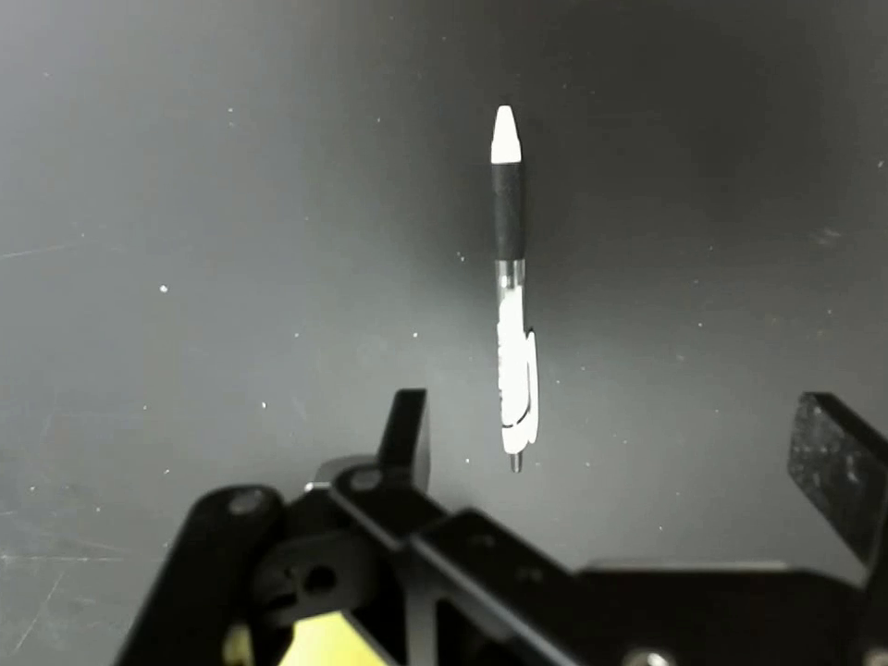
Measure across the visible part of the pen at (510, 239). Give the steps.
Real size ≈ 13.9 cm
Edge pixels: (504, 105), (522, 465)
Size in the image = √((522 - 504)² + (465 - 105)²) = 360 px
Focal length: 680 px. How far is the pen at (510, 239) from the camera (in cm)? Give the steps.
Depth = focal length × real size / size in the image = 680 × 13.9 / 360 = 26.3 cm
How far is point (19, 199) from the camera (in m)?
0.26
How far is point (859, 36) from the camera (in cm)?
23.1
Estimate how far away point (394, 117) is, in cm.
24.4
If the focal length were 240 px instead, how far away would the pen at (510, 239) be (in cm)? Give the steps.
Depth = focal length × real size / size in the image = 240 × 13.9 / 360 = 9.3 cm
